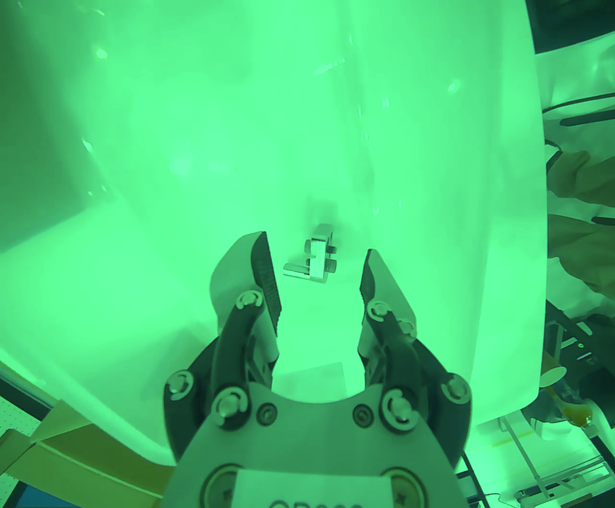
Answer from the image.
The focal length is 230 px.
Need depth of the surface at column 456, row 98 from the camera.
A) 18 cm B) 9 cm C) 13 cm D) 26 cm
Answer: C
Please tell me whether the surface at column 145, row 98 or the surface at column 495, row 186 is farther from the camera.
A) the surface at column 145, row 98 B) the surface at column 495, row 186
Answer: B
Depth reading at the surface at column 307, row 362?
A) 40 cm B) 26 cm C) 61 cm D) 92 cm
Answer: B
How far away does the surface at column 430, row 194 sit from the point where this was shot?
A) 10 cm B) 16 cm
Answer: B
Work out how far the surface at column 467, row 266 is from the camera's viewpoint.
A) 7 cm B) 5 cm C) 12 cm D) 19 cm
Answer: D
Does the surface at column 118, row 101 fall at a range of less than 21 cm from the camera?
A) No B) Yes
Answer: B
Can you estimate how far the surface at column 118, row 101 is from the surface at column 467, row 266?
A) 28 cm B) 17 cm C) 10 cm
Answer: A
